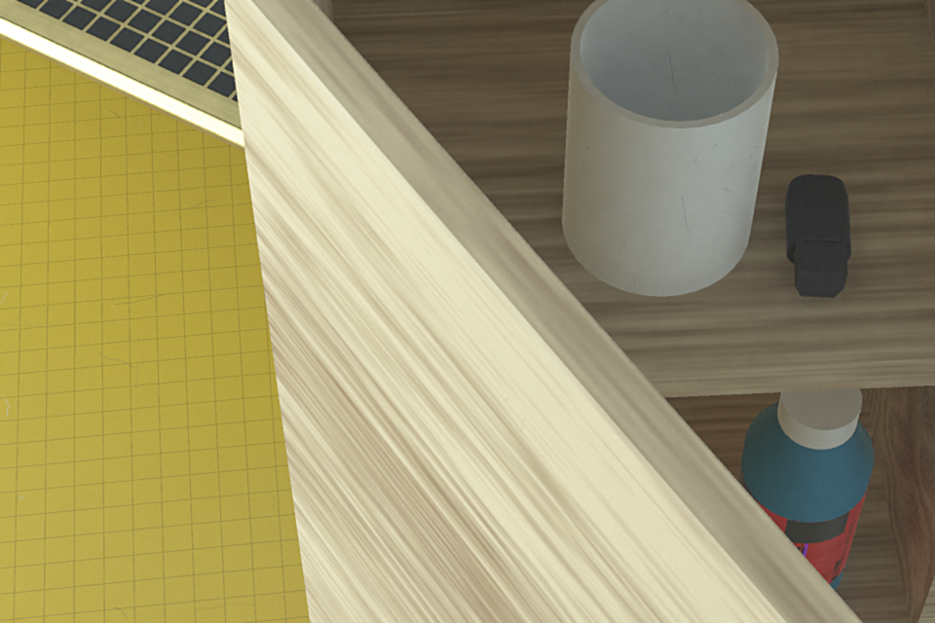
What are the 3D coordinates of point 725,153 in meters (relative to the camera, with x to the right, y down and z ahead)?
(0.081, -0.050, 0.659)

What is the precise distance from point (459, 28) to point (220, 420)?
44.8 cm

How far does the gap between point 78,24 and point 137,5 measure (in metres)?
0.04

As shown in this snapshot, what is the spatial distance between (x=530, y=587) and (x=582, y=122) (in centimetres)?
18.1

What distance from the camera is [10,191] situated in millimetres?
1282

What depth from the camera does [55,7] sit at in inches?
53.43

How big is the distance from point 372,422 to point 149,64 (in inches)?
30.41

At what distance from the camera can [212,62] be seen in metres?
1.33

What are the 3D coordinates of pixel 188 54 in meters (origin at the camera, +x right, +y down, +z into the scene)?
(-0.178, -0.164, 1.333)

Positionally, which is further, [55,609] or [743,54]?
[55,609]

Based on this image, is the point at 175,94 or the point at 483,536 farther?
the point at 175,94

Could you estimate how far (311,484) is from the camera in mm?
698

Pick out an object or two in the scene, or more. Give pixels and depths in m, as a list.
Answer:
- bottle (811, 472): 0.790 m

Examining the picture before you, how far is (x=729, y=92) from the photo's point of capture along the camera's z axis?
70.8 cm

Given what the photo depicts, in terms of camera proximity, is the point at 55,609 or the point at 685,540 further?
the point at 55,609

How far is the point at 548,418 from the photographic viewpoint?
474 millimetres

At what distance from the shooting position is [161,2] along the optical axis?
4.460ft

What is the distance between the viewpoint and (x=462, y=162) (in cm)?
74.9
